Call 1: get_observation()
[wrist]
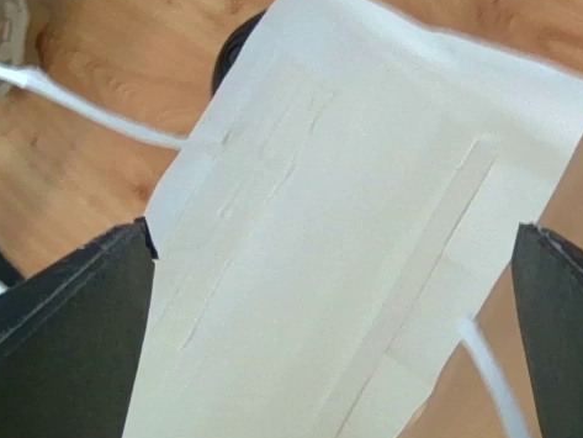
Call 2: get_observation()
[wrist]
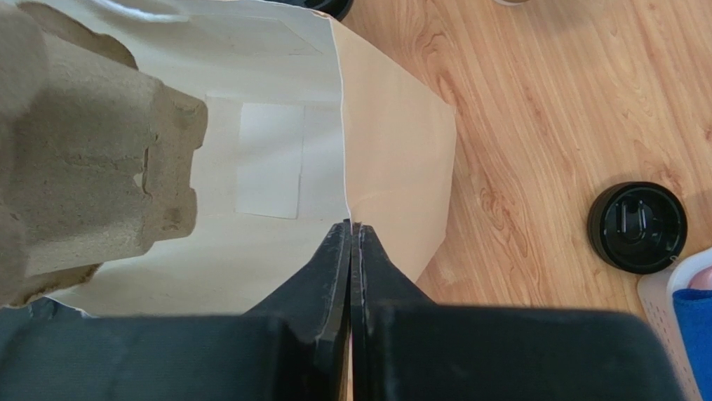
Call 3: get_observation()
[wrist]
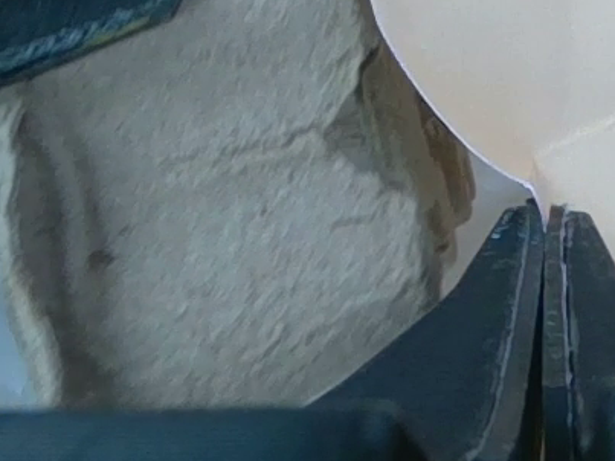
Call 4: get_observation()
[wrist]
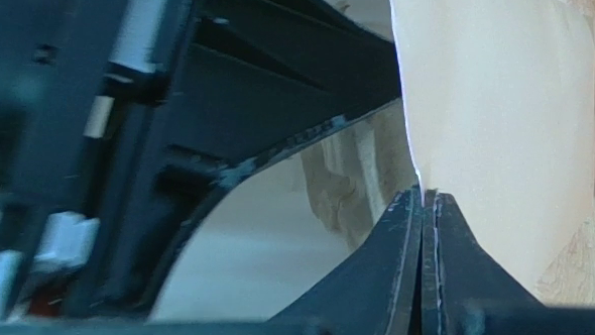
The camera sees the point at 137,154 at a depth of 15.3 centimetres.
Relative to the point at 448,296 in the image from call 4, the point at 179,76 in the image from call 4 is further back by 7.1 centimetres.
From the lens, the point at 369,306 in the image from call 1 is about 45.3 centimetres away.
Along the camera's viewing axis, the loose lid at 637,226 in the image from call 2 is 45.0 centimetres out.
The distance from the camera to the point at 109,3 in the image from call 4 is 14.8 centimetres.
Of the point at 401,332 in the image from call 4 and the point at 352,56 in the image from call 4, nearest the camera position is the point at 401,332 in the image from call 4.
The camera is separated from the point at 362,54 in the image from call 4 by 20.4 centimetres.
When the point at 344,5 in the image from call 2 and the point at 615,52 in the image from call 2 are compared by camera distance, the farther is the point at 615,52 in the image from call 2.
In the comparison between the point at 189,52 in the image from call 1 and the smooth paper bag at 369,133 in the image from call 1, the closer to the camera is the smooth paper bag at 369,133 in the image from call 1.
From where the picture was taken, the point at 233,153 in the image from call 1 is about 28.9 centimetres away.
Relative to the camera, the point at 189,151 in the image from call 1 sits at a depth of 27.3 centimetres.
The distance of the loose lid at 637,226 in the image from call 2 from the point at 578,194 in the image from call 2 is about 6.1 centimetres.
